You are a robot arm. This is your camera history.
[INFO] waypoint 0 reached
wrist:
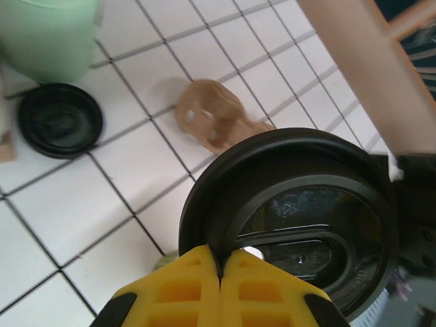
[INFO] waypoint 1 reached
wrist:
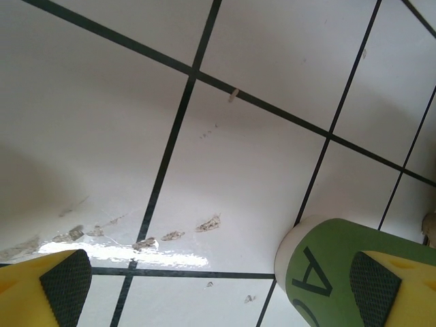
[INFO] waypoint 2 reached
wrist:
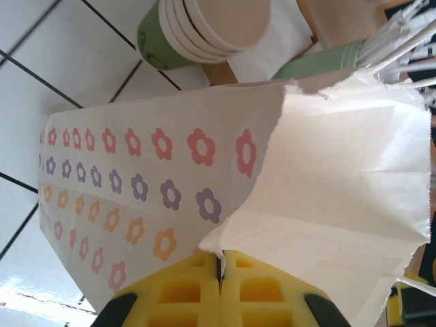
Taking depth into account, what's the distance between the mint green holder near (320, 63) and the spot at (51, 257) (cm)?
approximately 43.2 centimeters

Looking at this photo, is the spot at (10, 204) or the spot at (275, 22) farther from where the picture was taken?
the spot at (275, 22)

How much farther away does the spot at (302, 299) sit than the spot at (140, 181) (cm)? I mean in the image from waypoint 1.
approximately 2.5 centimeters

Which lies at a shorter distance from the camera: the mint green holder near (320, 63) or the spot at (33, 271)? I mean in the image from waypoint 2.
the spot at (33, 271)

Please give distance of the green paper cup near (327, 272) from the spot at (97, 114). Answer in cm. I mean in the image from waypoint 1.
approximately 13.0 centimeters

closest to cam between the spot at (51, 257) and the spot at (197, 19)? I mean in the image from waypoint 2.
the spot at (197, 19)

